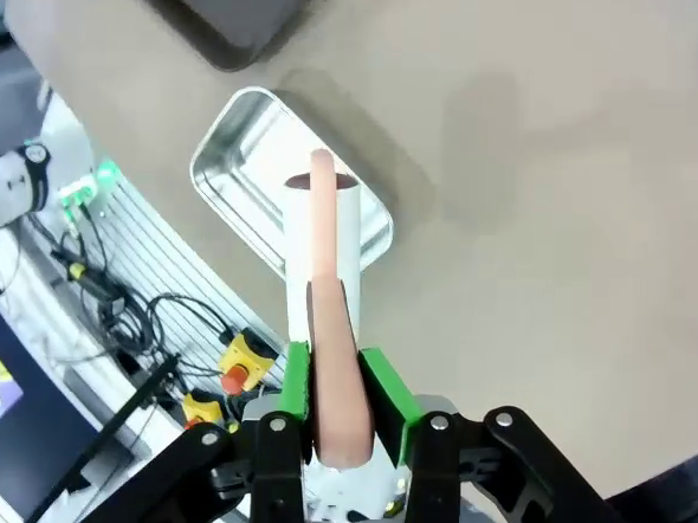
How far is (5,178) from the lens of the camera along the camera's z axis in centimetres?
50.0

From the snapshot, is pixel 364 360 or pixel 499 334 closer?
pixel 364 360

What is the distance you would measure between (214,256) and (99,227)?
42.8 cm

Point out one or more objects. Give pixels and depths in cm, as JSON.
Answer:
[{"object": "steel tin", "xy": [245, 153], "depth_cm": 41.9}, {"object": "lint roller", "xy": [323, 241], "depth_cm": 19.1}]

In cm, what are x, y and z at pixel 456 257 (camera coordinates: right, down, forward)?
(10.1, -0.4, 39.6)

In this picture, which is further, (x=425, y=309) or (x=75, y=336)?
(x=75, y=336)

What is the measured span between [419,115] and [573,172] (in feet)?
0.46

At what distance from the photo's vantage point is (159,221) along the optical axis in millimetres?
694

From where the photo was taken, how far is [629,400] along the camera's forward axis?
396 mm

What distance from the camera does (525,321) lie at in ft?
1.31

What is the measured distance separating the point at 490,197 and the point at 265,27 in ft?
0.84

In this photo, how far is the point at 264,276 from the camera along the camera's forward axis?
1.579 ft

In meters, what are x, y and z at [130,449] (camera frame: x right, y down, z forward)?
(-0.638, 0.546, 1.057)

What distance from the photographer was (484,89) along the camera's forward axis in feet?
1.06

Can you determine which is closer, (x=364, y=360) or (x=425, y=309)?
(x=364, y=360)

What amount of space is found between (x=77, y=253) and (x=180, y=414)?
435mm

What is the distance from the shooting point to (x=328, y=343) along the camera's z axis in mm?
147

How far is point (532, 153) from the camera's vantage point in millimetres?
331
